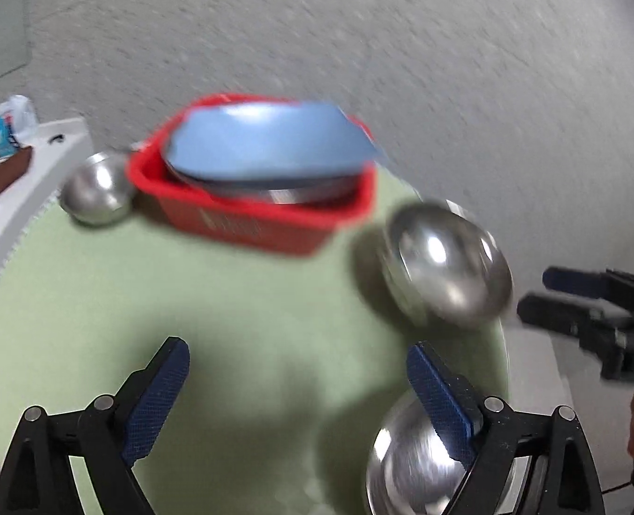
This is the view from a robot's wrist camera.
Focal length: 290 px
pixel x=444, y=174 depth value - 0.699m
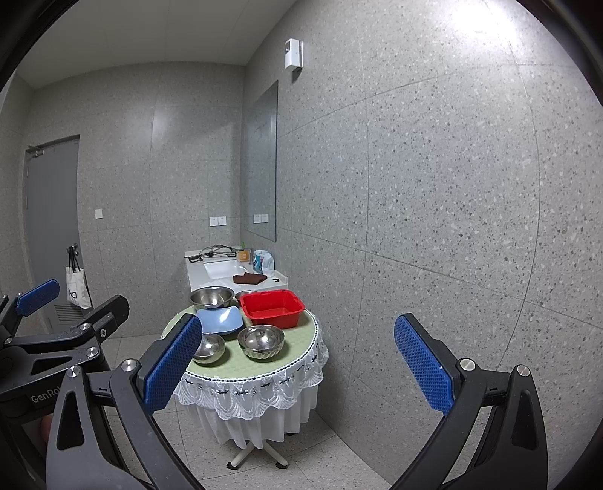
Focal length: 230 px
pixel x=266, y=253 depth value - 1.590m
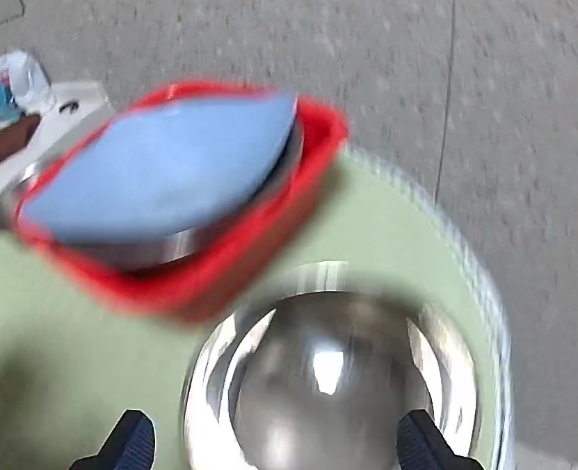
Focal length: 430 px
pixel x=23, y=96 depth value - 0.786m
